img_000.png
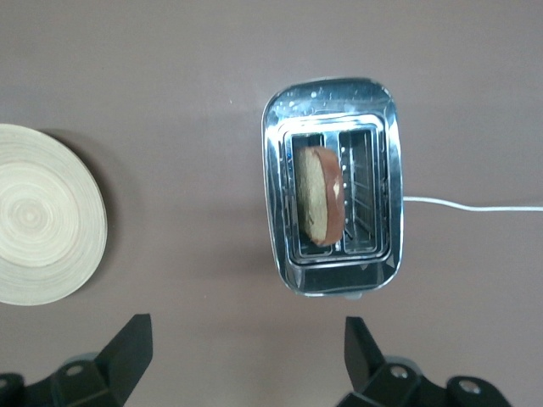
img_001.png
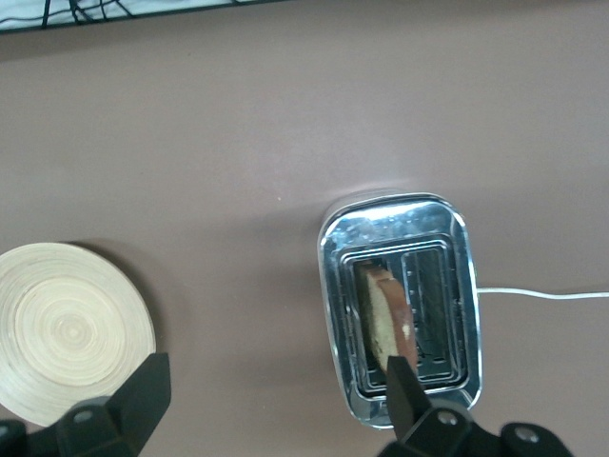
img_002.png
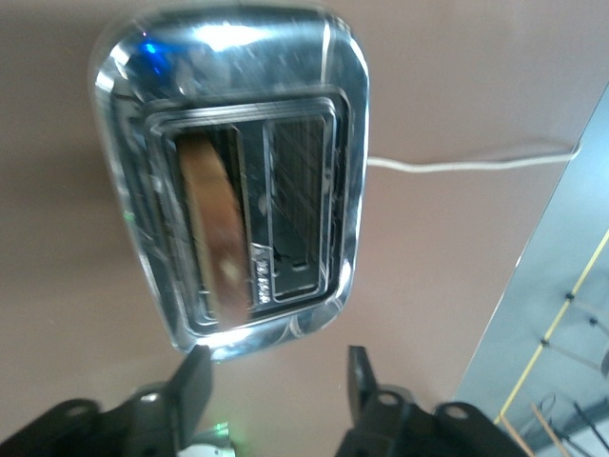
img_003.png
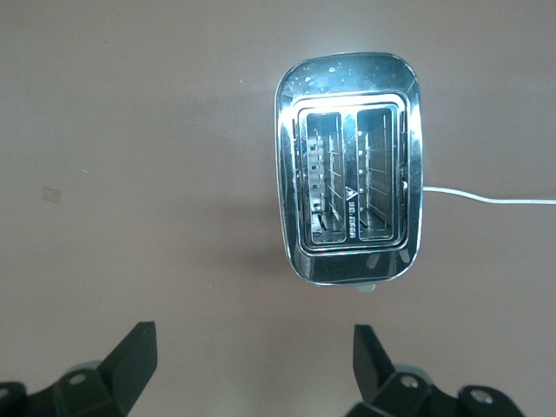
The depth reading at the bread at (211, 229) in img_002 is 20.1 cm.
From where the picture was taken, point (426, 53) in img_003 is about 50.1 cm away.
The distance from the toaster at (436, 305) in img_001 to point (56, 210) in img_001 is 57.7 cm.
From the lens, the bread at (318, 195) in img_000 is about 33.6 cm away.
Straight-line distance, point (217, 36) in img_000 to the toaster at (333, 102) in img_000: 27.4 cm.
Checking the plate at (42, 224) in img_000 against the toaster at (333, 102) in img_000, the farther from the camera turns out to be the plate.
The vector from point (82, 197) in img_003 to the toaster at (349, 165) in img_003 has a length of 44.5 cm.
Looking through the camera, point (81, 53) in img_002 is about 30.6 cm away.
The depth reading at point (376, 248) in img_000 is 38.4 cm.
